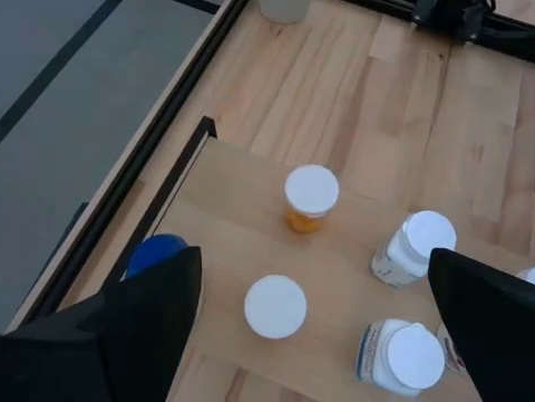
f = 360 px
Suppose two grippers wait at opposite side edges of the image. Which one, right or left, has the longer reach to the wide white bottle @ (425, 233)?
Left.

From the camera's view, which of right or left makes the statement 'the wide white bottle @ (425, 233) lies to the ___ of the white cap @ (276, 302)' untrue?
Left.

